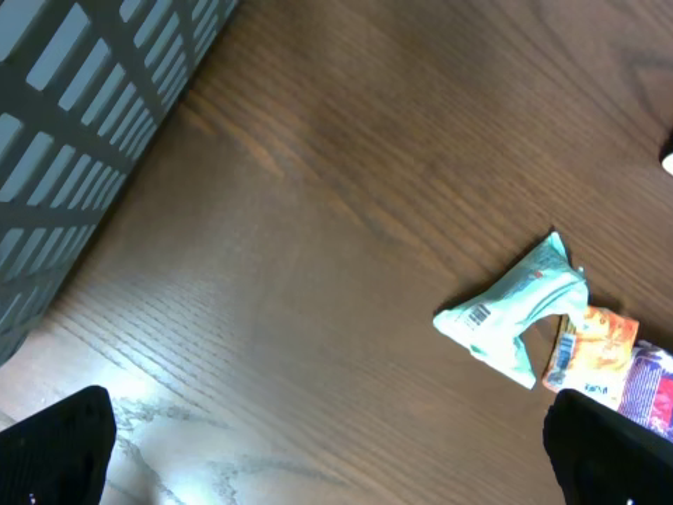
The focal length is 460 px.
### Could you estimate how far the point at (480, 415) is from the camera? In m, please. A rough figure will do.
0.38

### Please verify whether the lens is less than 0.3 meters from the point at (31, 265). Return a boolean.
True

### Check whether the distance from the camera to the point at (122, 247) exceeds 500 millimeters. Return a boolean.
False

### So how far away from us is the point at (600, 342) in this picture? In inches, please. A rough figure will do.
14

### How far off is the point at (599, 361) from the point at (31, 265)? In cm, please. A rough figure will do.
39

